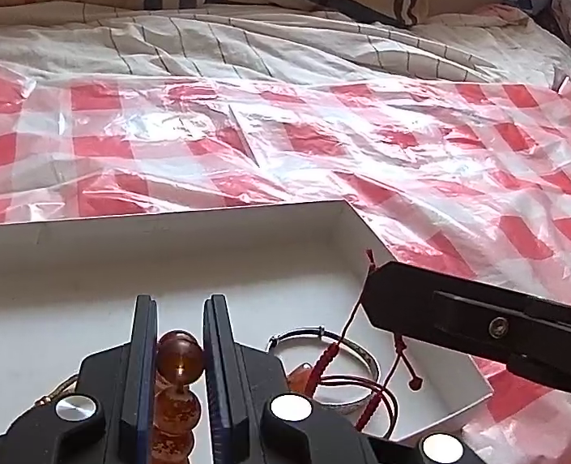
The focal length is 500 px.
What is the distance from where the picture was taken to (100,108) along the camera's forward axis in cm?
51.4

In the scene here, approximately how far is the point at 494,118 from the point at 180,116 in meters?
0.466

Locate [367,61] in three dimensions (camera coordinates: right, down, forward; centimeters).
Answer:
(14.6, -28.0, 80.3)

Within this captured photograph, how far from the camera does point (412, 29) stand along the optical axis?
1.057m

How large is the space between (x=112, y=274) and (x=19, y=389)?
0.101 metres

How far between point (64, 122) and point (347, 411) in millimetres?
399

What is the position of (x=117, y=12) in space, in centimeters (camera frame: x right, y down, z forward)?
(-26.6, -36.2, 73.4)

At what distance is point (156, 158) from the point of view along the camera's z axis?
1.488ft

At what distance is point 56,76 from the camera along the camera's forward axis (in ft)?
1.785

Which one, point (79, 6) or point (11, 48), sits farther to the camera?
point (79, 6)

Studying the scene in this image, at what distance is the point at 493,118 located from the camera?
69.8cm

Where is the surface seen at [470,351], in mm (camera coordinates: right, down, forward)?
(50, 32, 125)

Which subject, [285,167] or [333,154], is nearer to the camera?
[285,167]

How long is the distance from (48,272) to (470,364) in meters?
0.262

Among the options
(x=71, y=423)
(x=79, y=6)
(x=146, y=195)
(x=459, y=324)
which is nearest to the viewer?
(x=71, y=423)

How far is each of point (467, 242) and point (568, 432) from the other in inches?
6.98

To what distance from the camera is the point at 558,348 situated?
94 mm

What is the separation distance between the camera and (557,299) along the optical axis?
14.12 inches

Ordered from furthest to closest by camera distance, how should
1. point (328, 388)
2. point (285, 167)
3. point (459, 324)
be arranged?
point (285, 167), point (328, 388), point (459, 324)

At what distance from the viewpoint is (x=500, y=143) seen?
0.647 m

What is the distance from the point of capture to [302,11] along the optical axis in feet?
2.987

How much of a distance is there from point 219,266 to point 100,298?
83 millimetres
